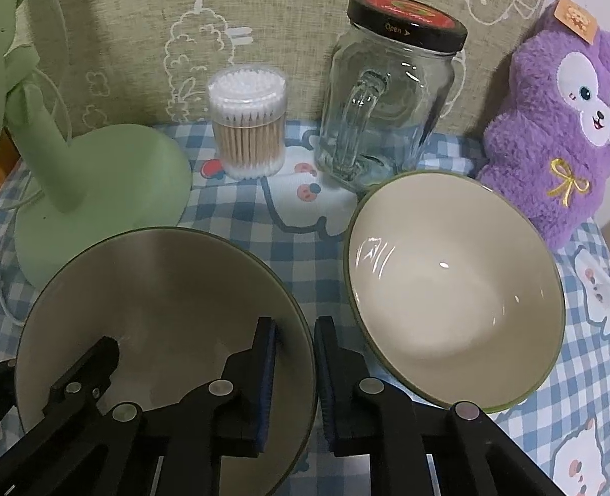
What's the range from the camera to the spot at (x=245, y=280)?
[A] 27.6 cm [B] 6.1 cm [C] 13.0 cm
C
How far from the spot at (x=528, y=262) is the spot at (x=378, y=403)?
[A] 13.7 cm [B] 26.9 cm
A
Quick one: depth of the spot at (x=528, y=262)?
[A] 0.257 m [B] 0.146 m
B
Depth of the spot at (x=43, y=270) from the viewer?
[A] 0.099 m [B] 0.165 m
B
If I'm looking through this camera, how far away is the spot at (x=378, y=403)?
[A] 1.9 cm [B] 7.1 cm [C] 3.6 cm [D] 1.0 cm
B
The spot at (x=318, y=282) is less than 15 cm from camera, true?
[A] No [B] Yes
A
